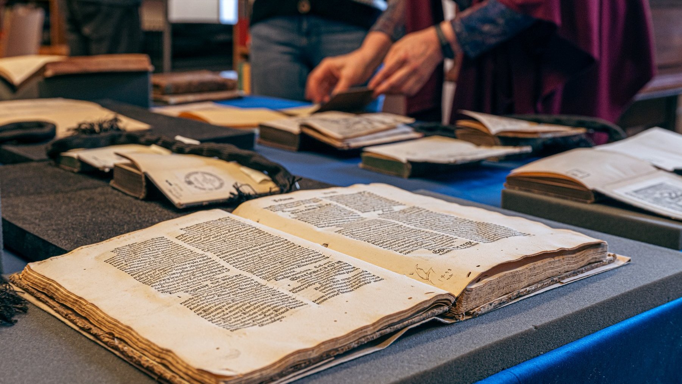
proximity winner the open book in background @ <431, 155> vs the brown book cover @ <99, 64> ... open book in background
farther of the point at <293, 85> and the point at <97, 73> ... point at <293, 85>
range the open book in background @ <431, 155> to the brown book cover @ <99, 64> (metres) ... 0.86
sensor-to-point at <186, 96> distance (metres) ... 2.10
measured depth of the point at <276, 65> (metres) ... 2.19
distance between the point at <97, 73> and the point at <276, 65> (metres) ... 0.44
